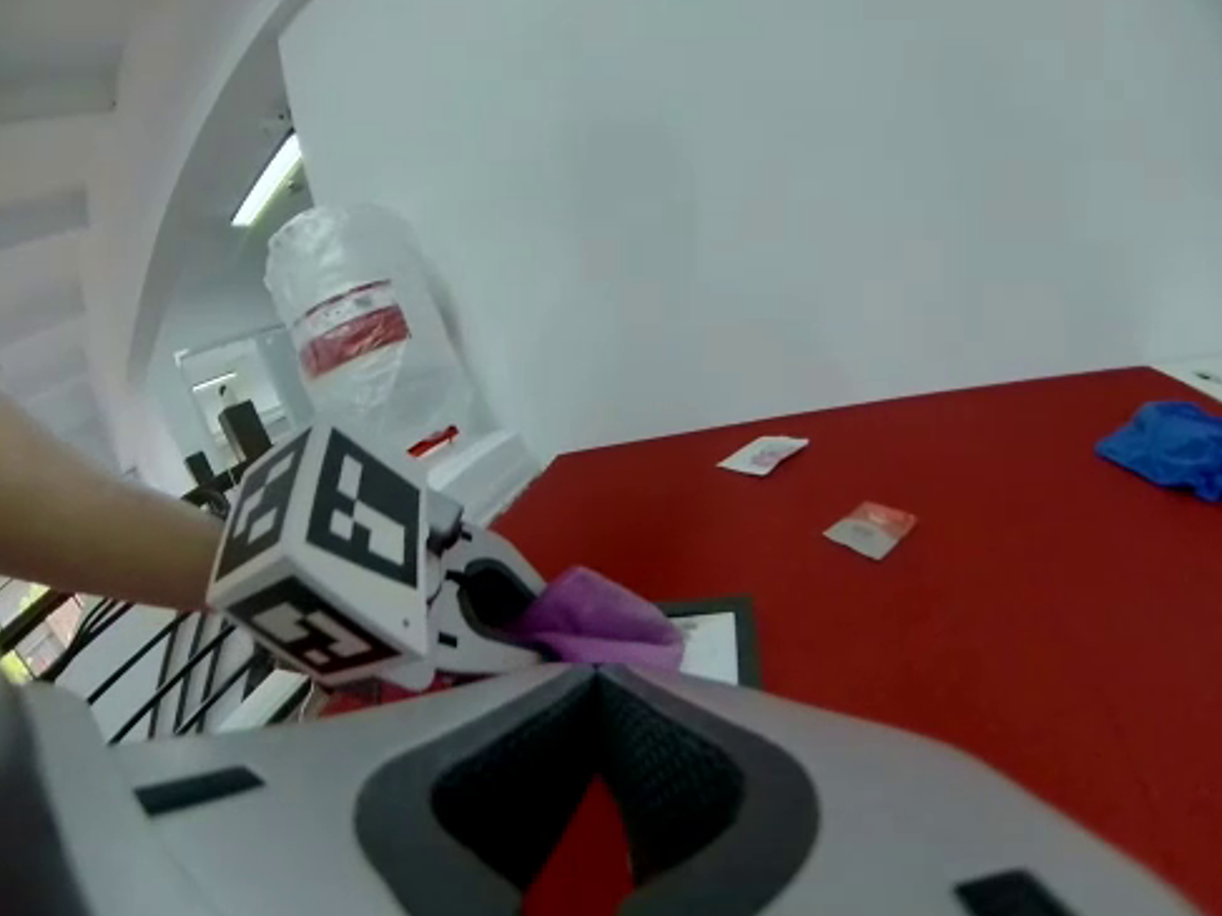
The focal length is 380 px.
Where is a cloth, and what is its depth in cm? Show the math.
Position in the image: (585, 618)
Endpoints: (539, 597), (679, 659)
Size in the image = √((679 - 539)² + (659 - 597)²) = 153 px
Physical size ≈ 9.2 cm
Depth = focal length · physical size / size in the image = 380 · 9.2 / 153 = 22.8 cm
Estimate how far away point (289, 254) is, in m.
0.449
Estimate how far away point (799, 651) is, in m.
0.226
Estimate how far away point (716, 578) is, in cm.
32.4
